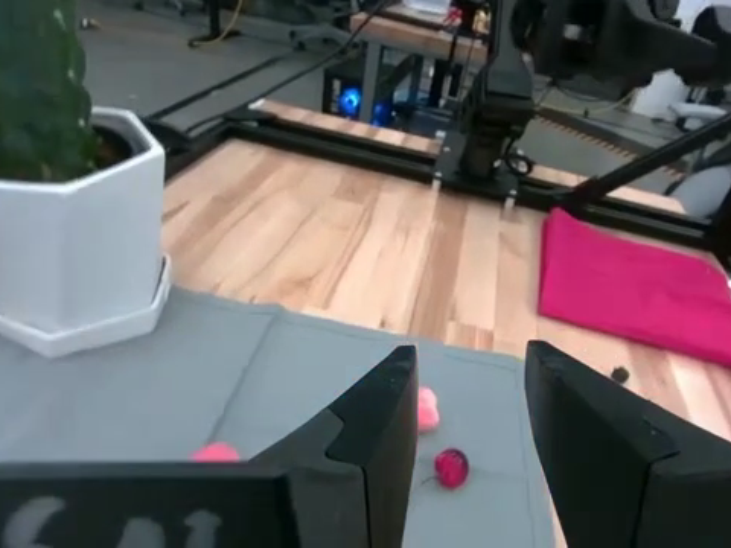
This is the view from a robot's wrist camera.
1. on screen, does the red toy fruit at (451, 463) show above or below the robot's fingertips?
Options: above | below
below
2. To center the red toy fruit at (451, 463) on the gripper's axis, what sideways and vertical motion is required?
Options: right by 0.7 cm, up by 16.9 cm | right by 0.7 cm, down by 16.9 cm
right by 0.7 cm, down by 16.9 cm
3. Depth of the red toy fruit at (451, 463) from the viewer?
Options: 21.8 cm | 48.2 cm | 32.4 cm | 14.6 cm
32.4 cm
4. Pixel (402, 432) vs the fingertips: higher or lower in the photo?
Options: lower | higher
lower
